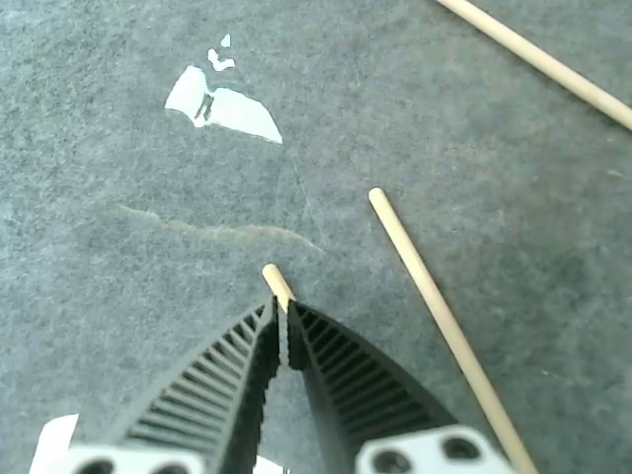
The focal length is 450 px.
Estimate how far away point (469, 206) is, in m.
0.157
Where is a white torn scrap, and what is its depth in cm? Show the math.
Pixel: (224, 108)
Opposite edges: (174, 84), (278, 143)
Apparent span = √((278 - 174)² + (143 - 84)²) = 120 px
Actual span ≈ 4.8 cm
Depth = focal length × actual span / apparent span = 450 × 4.8 / 120 = 18.0 cm
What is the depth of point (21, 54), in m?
0.188
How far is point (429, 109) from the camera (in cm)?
16.5
